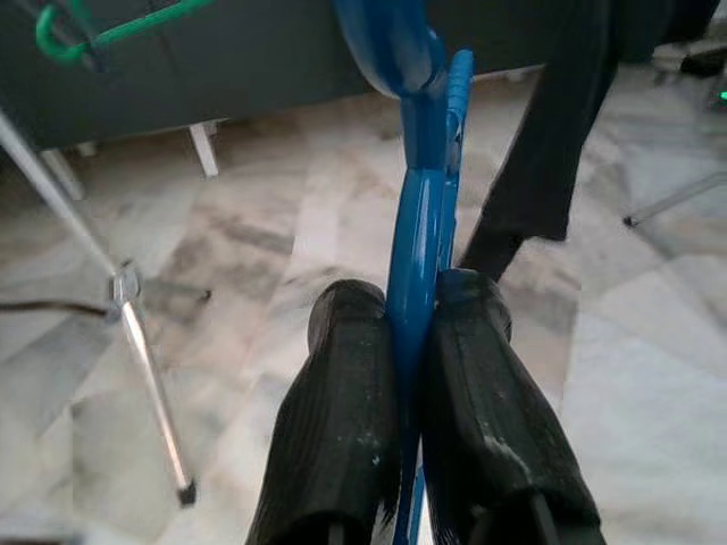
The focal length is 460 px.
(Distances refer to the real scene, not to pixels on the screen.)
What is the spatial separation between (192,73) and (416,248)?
43.86 inches

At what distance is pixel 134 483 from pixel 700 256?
1237 millimetres

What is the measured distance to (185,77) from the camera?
3.384ft

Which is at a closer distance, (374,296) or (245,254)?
(374,296)

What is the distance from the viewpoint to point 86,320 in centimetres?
100.7

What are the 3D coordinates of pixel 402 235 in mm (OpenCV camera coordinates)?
(7, -7, 86)

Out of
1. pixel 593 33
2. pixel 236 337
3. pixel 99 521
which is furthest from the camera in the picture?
pixel 236 337

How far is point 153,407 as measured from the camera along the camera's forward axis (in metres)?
0.71

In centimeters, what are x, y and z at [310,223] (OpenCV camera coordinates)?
(-14.6, -12.4, 117.9)

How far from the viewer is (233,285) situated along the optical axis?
3.453 ft

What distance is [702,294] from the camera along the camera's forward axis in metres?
0.96

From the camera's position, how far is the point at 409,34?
0.201 ft

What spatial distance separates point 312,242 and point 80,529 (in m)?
0.71

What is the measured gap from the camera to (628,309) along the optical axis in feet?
3.11

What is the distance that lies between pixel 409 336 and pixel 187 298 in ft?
3.42

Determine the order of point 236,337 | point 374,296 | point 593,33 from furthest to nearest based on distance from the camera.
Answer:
1. point 236,337
2. point 593,33
3. point 374,296

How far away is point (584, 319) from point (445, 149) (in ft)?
3.15

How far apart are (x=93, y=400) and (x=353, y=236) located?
2.119 feet

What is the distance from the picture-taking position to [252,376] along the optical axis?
895 millimetres

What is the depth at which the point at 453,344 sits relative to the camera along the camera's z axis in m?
0.07

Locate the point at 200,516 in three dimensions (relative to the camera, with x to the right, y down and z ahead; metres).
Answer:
(-0.268, 0.391, 0.735)

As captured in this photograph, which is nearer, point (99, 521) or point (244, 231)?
point (99, 521)
